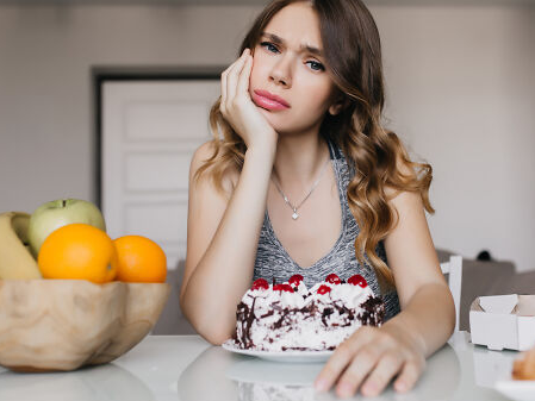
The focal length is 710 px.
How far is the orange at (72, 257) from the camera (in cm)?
78.0
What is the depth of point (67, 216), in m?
0.87
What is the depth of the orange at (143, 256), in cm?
91.1
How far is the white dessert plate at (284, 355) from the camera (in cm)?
81.6
